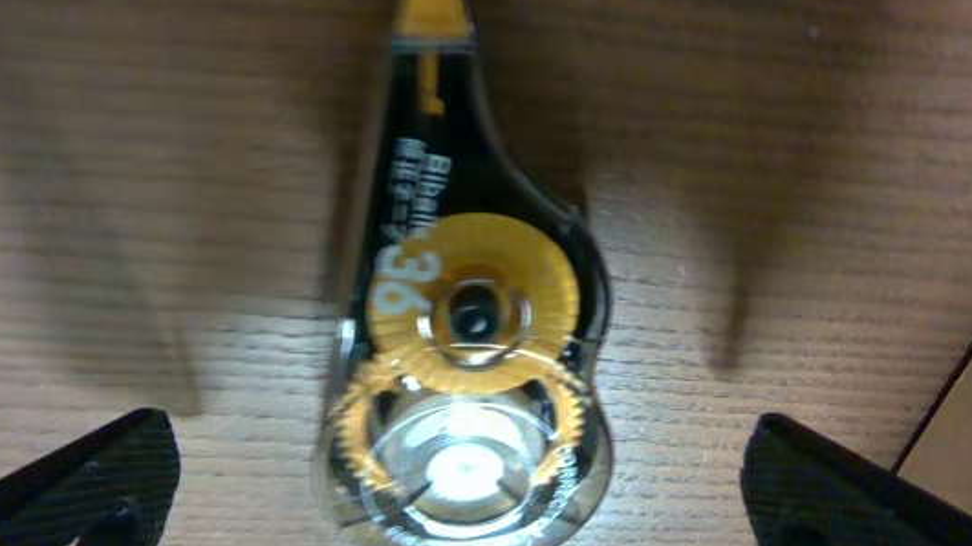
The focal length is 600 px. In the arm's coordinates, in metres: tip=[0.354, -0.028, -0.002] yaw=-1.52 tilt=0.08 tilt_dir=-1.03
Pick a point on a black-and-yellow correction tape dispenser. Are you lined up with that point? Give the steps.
Black-and-yellow correction tape dispenser: at (460, 327)
Where the gripper would land: (450, 445)
Gap right in the image ~ 0.000 m
Gap up in the image ~ 0.026 m
Image right, in the arm's axes = (cos(yaw), sin(yaw)) = (cos(-1.52), sin(-1.52)) = (0.051, -0.999)
Image up, in the arm's axes = (-sin(yaw), cos(yaw)) = (0.999, 0.051)
Move = gap right * image right + gap up * image up = 0.000 * (0.051, -0.999) + 0.026 * (0.999, 0.051) = (0.026, 0.001) m
New position = tip + move = (0.354, -0.028) + (0.026, 0.001) = (0.380, -0.027) m
Distance to move = sqrt(0.026**2 + 0.001**2) = 0.026 m
Lined up (within 0.02 m)? 0.026 >= 0.02, so no
